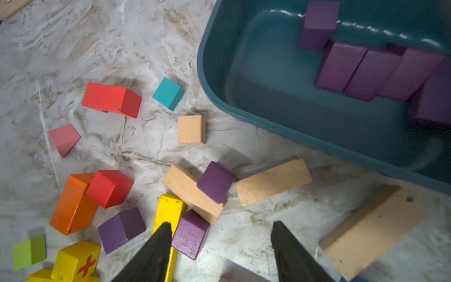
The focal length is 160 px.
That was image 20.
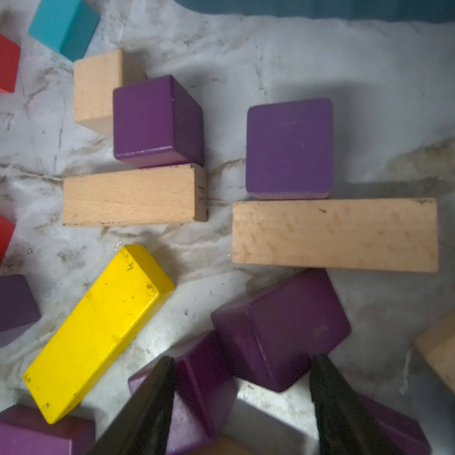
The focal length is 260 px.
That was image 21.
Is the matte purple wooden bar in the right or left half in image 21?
left
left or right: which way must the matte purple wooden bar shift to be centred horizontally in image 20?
left
